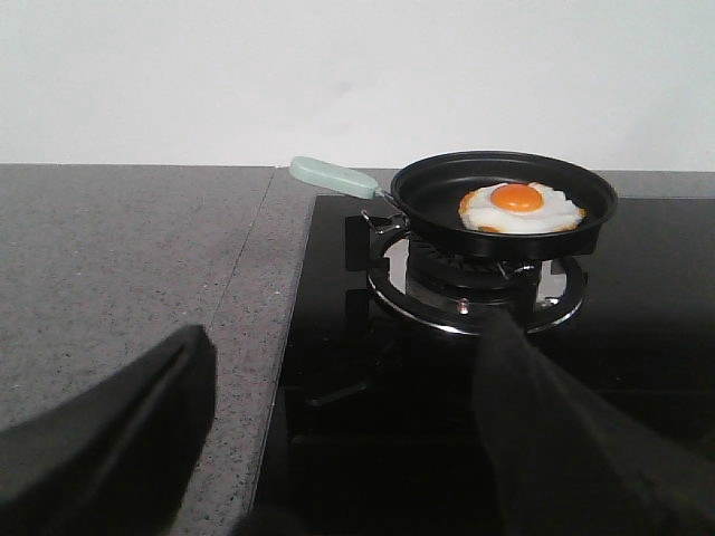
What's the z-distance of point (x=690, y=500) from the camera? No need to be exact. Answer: Point (x=690, y=500) is at a depth of 64 mm.
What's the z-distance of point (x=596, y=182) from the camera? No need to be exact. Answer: Point (x=596, y=182) is at a depth of 431 mm.
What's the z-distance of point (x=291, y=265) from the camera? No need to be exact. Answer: Point (x=291, y=265) is at a depth of 500 mm.
